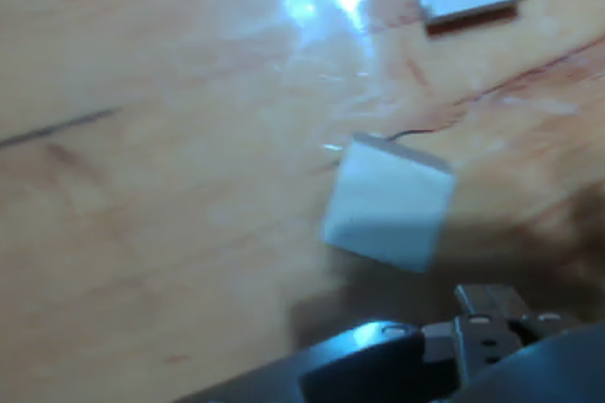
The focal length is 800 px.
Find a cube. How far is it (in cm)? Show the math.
Position in the image: (388, 205)
Opposite edges: (333, 185), (442, 219)
Size in pixels = √((442 - 333)² + (219 - 185)²) = 114 px
Actual size ≈ 5.1 cm
Depth = focal length · actual size / size in pixels = 800 · 5.1 / 114 = 35.8 cm
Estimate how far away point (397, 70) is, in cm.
40.6
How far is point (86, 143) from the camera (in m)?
0.405
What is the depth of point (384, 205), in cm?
35.9
